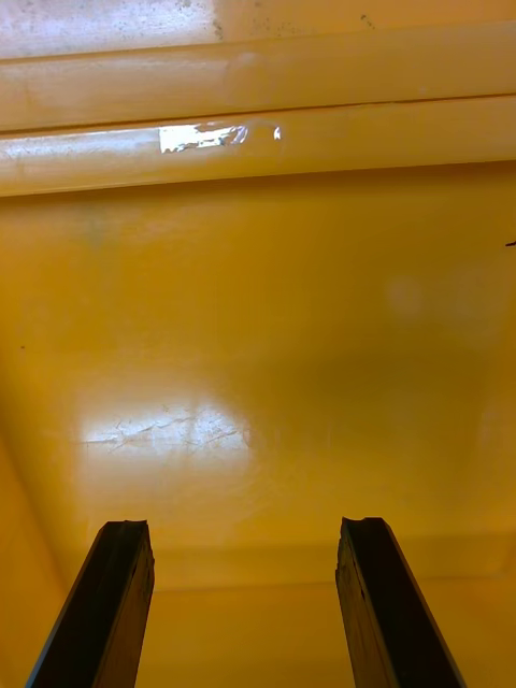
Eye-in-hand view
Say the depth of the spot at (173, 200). 17.7 cm
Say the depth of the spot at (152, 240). 18.5 cm
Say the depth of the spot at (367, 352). 21.0 cm
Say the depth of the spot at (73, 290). 19.5 cm
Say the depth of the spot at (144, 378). 21.6 cm
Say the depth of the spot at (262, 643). 26.2 cm
